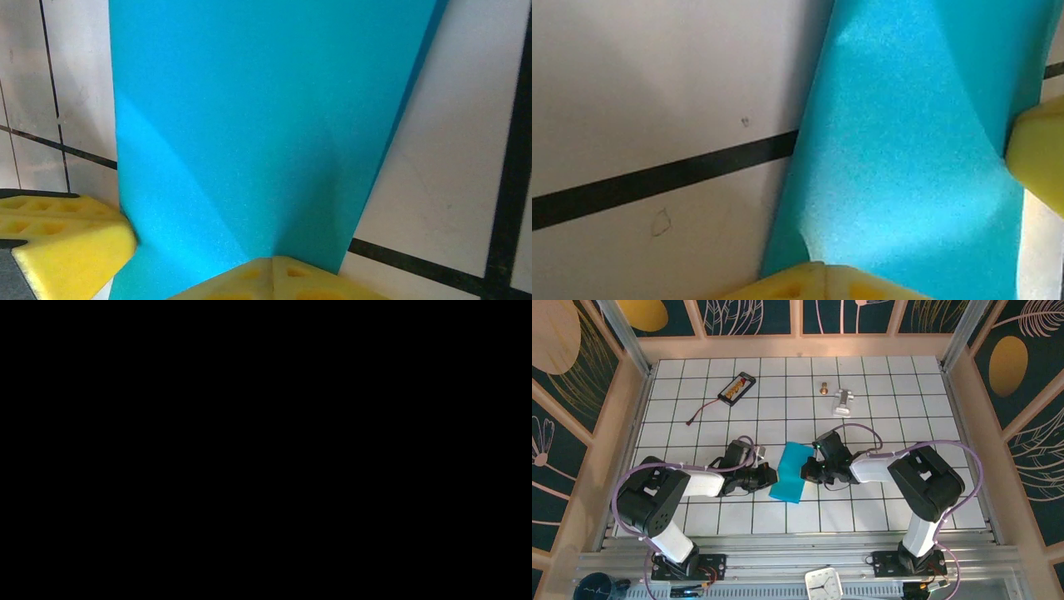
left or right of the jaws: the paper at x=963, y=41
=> right
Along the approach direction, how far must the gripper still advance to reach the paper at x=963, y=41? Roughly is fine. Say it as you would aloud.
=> four centimetres
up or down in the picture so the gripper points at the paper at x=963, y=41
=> up
